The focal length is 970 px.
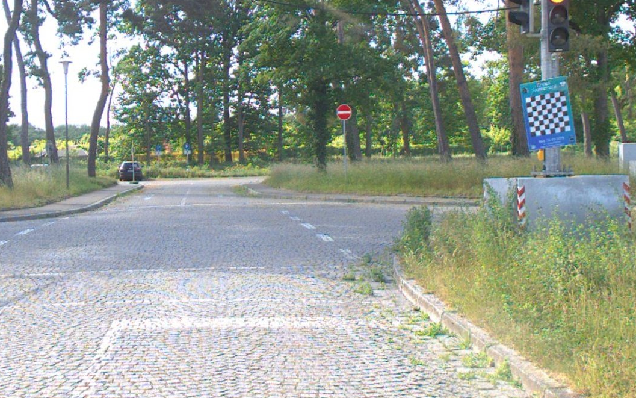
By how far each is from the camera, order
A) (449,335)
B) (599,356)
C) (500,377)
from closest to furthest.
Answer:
(599,356) < (500,377) < (449,335)

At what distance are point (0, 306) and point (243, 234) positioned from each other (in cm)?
881

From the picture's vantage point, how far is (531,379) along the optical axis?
6965 millimetres

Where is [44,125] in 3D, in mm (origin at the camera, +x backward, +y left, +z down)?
(-63329, 18158, -4638)

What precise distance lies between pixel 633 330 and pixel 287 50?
118 ft

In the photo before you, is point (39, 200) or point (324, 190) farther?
point (324, 190)

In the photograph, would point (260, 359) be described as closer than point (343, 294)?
Yes

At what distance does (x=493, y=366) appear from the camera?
7.56m

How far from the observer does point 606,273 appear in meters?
8.83

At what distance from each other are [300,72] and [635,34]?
1506cm

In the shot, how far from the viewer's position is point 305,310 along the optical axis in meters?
9.93

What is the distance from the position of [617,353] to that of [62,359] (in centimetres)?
402

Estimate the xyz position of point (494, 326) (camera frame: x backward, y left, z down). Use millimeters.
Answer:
(-8314, -1466, 1004)

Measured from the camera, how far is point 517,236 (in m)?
10.4

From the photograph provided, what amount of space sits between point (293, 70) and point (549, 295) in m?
33.5

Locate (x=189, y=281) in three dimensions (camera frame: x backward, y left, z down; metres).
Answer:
(-12.00, 1.59, 0.97)

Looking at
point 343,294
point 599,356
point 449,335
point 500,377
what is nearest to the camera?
point 599,356

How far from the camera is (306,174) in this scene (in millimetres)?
43819

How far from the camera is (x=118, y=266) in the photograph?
13.7 meters

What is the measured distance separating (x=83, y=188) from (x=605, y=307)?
38.1m

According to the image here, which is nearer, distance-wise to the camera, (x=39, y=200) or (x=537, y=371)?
(x=537, y=371)

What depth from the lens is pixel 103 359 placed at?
754 centimetres

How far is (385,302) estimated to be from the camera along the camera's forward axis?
10718 mm
